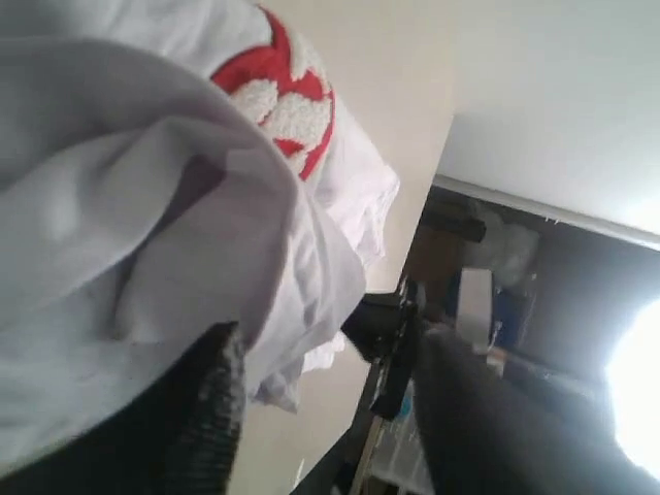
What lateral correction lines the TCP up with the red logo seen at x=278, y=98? Best guess: 1.9 centimeters left.
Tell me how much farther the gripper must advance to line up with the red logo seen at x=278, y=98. I'd say 7.7 centimeters.
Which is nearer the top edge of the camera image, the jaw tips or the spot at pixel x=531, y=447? The jaw tips are closer to the top edge than the spot at pixel x=531, y=447.
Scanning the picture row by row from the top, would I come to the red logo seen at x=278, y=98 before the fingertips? Yes.
